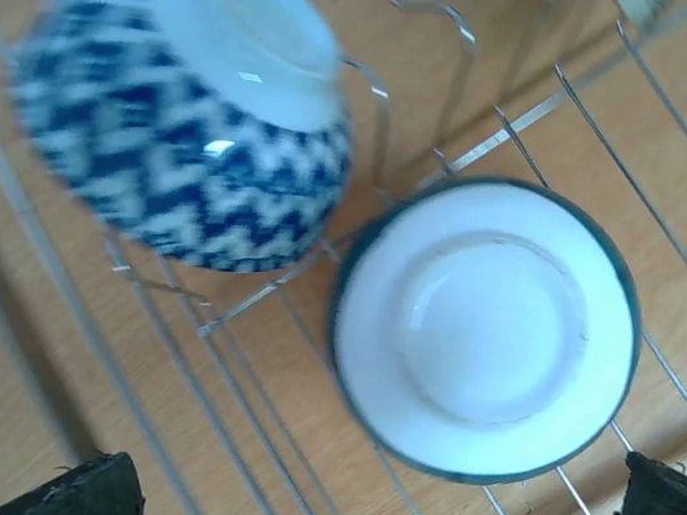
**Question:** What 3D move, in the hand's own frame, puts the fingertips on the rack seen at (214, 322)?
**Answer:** left: 8.3 cm, down: 4.6 cm and forward: 15.3 cm

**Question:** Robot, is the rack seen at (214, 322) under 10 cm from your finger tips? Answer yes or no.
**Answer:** no

